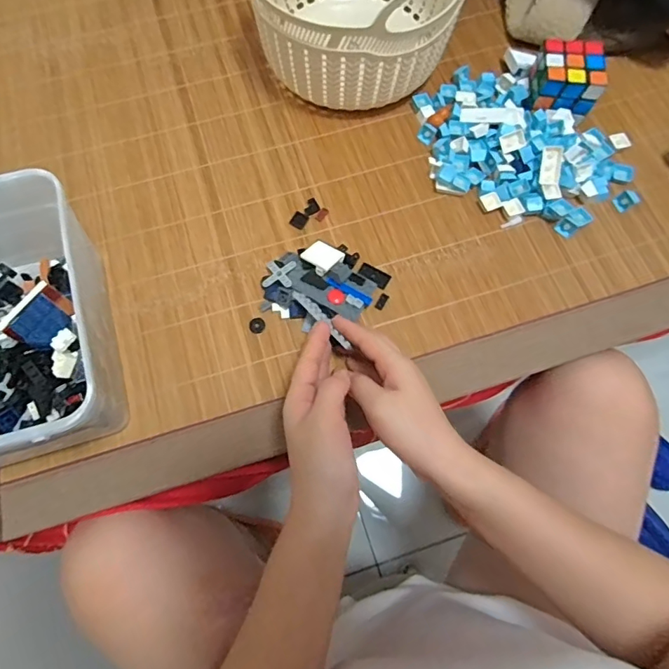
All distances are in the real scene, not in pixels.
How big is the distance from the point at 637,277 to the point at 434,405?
27.9 centimetres

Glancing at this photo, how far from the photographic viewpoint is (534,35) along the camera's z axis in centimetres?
56.1

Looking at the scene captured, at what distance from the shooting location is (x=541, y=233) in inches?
19.81

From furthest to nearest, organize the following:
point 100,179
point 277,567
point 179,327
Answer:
point 100,179
point 179,327
point 277,567

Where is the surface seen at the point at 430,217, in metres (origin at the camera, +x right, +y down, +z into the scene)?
(0.101, -0.125, 0.506)

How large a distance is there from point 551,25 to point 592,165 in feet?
0.599

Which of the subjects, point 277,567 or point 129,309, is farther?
point 129,309

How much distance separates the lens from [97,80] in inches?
21.37

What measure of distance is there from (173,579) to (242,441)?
0.139m

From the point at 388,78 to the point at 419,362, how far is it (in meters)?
0.293

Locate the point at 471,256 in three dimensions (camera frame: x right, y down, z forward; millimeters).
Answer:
(138, -80, 491)

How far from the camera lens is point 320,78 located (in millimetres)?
484

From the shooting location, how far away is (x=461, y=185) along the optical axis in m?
0.504

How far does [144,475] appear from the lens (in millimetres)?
413

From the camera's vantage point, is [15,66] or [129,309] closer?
[129,309]

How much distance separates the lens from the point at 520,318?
47.3cm

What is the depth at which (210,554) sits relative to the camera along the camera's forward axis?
0.469 metres

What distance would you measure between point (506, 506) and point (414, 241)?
26.4 centimetres

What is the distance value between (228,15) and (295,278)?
1.269ft

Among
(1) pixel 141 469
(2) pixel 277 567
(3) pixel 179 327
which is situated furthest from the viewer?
(3) pixel 179 327

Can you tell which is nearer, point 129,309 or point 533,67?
point 129,309

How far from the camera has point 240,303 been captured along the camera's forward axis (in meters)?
0.465

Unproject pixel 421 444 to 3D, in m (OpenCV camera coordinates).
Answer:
(0.062, 0.078, 0.351)
